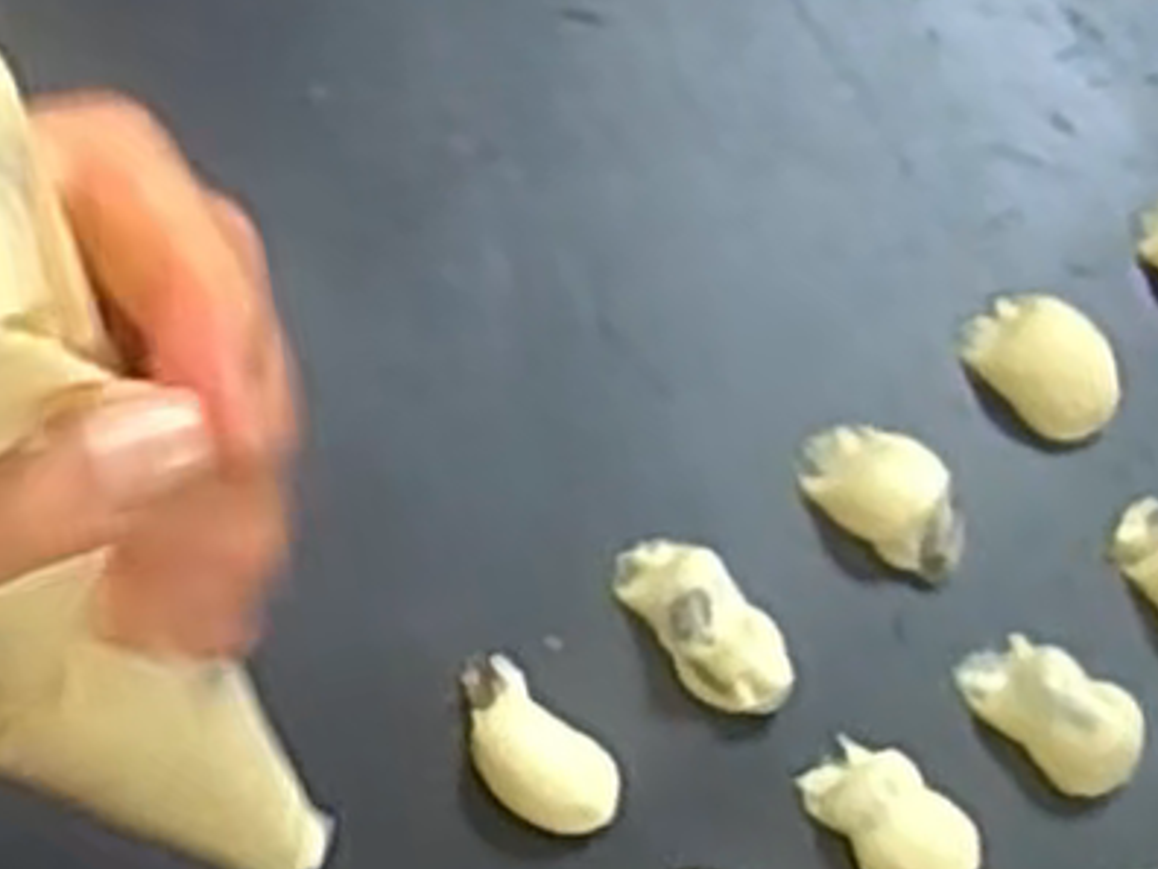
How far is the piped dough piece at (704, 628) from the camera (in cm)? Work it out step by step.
Edge pixels: (645, 541), (774, 712)
Real size: about 4.2 cm
Size in pixels = sqrt((774 - 645)^2 + (712 - 541)^2) = 214 px
Focal length: about 2260 px
Depth = focal length * real size / size in pixels = 2260 * 4.2 / 214 = 44.4 cm
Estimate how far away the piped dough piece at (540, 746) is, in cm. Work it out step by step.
Edge pixels: (462, 674), (616, 819)
Real size: about 4.0 cm
Size in pixels = sqrt((616 - 462)^2 + (819 - 674)^2) = 212 px
Depth = focal length * real size / size in pixels = 2260 * 4.0 / 212 = 42.6 cm
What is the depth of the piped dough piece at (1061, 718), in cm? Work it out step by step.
Edge pixels: (978, 652), (1124, 787)
Real size: about 3.9 cm
Size in pixels = sqrt((1124 - 978)^2 + (787 - 652)^2) = 199 px
Depth = focal length * real size / size in pixels = 2260 * 3.9 / 199 = 44.3 cm
